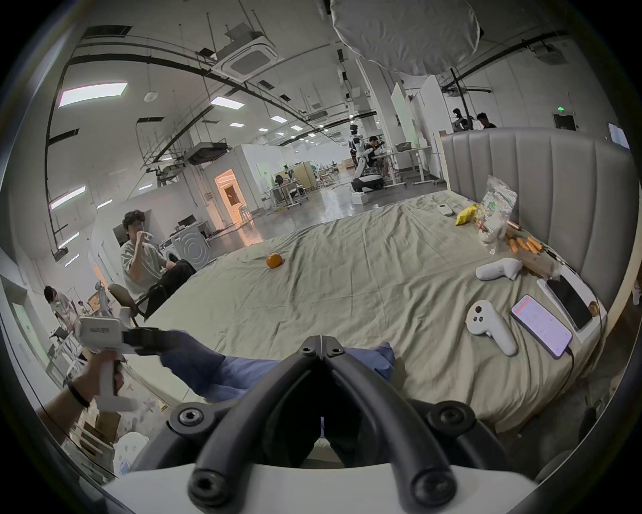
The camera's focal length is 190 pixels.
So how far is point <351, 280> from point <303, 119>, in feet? 25.5 feet
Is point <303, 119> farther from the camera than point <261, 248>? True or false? true
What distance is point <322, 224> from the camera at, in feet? 3.9 feet
